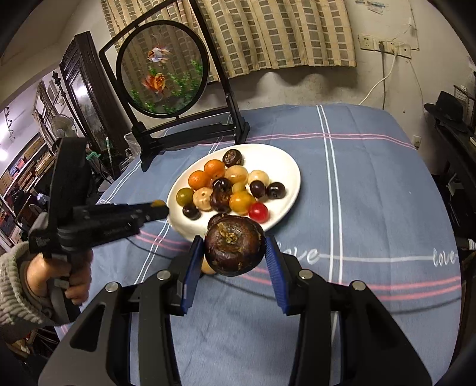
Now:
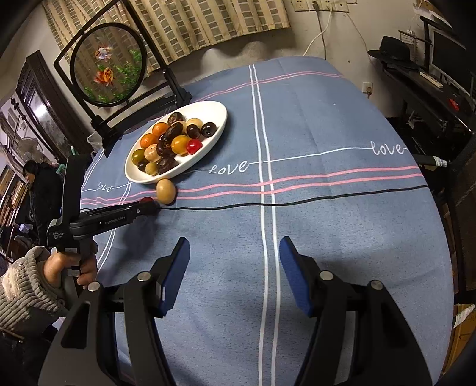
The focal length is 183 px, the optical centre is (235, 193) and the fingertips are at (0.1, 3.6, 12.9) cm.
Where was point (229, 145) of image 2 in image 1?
[298, 218]
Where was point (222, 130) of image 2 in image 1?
[292, 199]
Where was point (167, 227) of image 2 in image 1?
[215, 302]
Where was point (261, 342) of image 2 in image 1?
out of view
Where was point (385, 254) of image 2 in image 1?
out of view
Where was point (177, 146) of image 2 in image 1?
[237, 204]
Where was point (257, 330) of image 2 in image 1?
out of view
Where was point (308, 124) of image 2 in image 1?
[383, 214]
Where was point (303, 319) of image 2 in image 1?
out of view
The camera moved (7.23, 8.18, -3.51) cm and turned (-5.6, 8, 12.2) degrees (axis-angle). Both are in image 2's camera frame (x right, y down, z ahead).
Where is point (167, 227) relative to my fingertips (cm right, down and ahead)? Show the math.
In image 1: (215, 302)
Lens distortion: too large to triangulate
Estimated depth ~ 26.3 cm
Right of the camera ~ -10.4 cm
Down from the camera ~ 5.1 cm
From the fingertips = (right, down, depth) - fingertips = (-10.4, 5.1, 26.3) - (0.1, 3.6, 12.9) = (-10.5, 1.5, 13.4) cm
Between the fingers? no
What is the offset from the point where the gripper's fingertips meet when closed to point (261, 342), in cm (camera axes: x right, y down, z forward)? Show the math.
In image 1: out of view, so can't triangulate
Estimated depth ~ 13.2 cm
Right of the camera ~ 2.5 cm
Down from the camera ~ 14.3 cm
From the fingertips = (right, down, depth) - fingertips = (2.5, 14.3, 13.2) - (0.1, 3.6, 12.9) = (2.4, 10.7, 0.3) cm
Between the fingers? no
